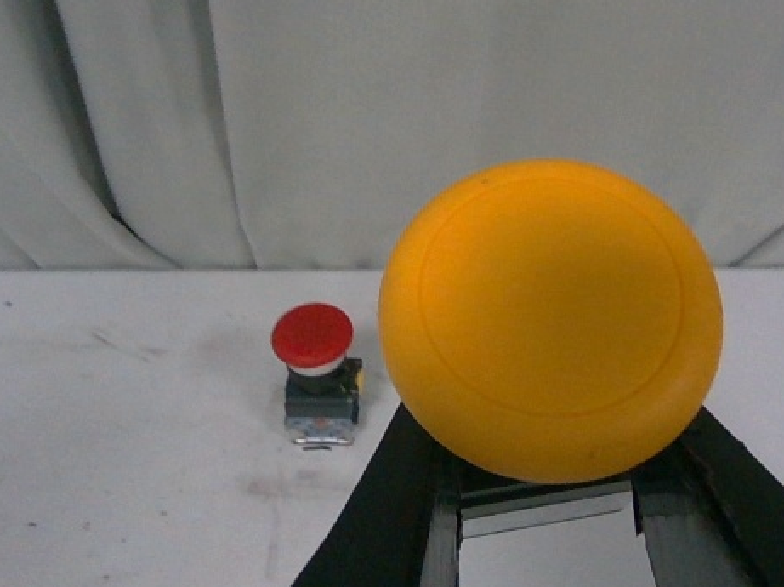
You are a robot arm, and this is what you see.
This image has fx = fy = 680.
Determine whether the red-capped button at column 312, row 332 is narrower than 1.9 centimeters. no
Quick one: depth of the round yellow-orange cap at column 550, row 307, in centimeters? about 7 centimeters
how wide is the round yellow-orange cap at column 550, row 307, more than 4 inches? no
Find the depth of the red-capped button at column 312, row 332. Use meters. about 0.31 meters
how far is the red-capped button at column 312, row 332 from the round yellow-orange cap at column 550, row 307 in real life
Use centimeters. about 26 centimeters
